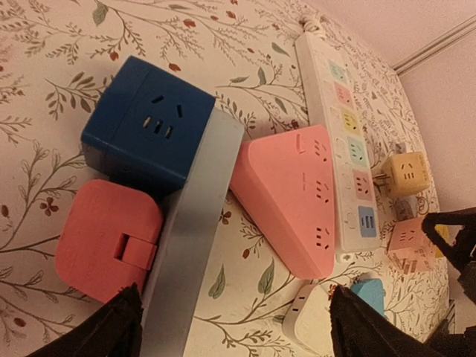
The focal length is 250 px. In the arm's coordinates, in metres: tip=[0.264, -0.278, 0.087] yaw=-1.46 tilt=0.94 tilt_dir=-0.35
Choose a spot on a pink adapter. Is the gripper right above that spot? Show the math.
Pink adapter: pixel (283, 176)
Where the gripper would land: (199, 294)
Gap right in the image ≈ 0.066 m
Gap up in the image ≈ 0.081 m
Image right, in the arm's axes = (cos(yaw), sin(yaw)) = (cos(-1.46), sin(-1.46)) = (0.111, -0.994)
Image up, in the arm's axes = (-sin(yaw), cos(yaw)) = (0.994, 0.111)
Move = gap right × image right + gap up × image up = 0.066 × (0.111, -0.994) + 0.081 × (0.994, 0.111) = (0.088, -0.057) m
Goal = tip + move = (0.264, -0.278) + (0.088, -0.057) = (0.352, -0.335) m
Length of the move = √(0.088² + (-0.057)²) = 0.105 m
Lined up (within 0.02 m)? 0.105 ≥ 0.02, so no
